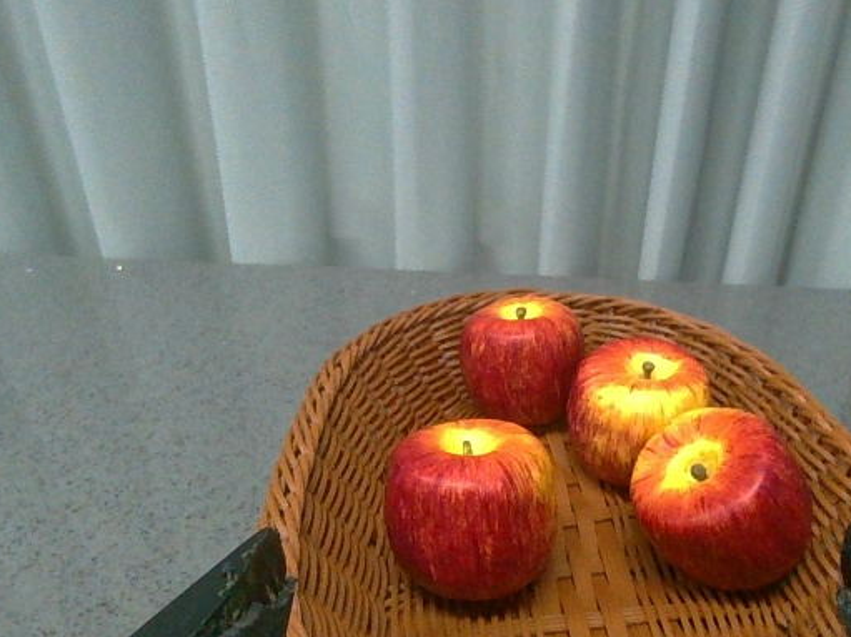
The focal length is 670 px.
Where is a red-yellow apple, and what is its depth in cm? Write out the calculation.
Position in the image: (633, 385)
Edge pixels: (576, 453), (679, 346)
Size in the image = √((679 - 576)² + (453 - 346)²) = 149 px
Actual size ≈ 7.4 cm
Depth = focal length × actual size / size in the image = 670 × 7.4 / 149 = 33.3 cm
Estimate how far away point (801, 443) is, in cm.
30.3
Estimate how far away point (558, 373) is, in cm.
34.8
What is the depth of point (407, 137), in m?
0.588
